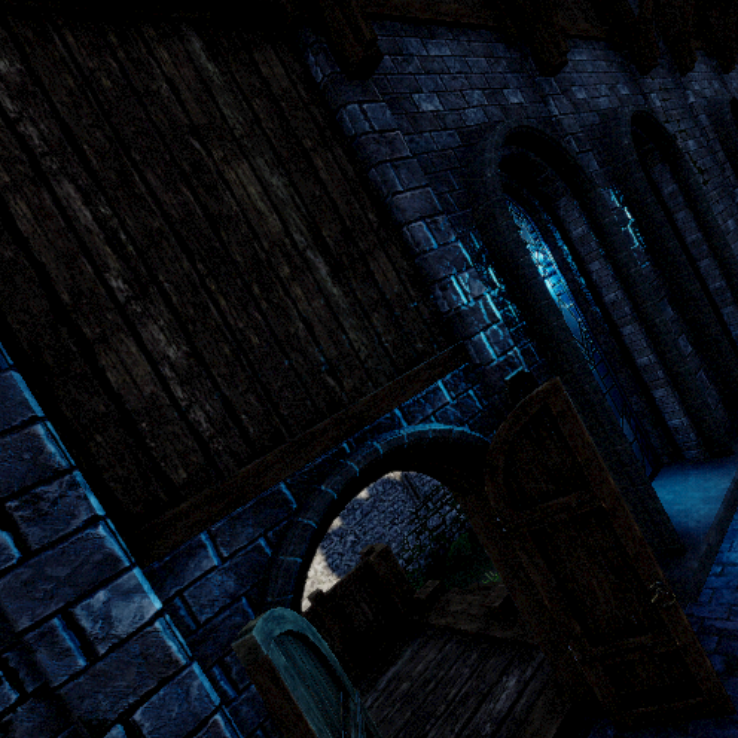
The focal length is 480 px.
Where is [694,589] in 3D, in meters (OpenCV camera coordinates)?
(2.64, 1.79, 3.57)

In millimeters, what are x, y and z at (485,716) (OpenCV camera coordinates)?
(1096, 3240, 4188)

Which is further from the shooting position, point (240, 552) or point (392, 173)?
point (392, 173)

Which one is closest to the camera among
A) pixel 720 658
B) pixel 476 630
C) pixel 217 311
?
pixel 217 311

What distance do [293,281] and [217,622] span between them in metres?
1.96

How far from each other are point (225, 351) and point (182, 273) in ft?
1.61

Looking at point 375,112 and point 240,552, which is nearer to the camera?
point 240,552

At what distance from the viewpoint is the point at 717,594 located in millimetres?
4012

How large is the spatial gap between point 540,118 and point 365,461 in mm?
4565

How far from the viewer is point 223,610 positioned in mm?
2332

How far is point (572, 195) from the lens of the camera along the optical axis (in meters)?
5.04

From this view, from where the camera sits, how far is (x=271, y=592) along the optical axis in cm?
237

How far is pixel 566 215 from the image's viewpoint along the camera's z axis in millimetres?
5115

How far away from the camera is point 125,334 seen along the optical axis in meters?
2.50

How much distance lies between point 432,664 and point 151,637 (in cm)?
439

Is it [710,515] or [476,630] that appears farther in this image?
[476,630]

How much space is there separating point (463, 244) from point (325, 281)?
54.3 inches

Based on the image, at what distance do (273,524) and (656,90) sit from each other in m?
9.05

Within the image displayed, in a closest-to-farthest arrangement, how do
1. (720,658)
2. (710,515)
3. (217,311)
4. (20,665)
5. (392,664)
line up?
(20,665), (217,311), (720,658), (710,515), (392,664)

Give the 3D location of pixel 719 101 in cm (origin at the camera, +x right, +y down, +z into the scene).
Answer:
(679, -514, 899)

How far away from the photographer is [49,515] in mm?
1995

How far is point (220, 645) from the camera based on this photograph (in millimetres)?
2278

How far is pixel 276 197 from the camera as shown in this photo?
127 inches
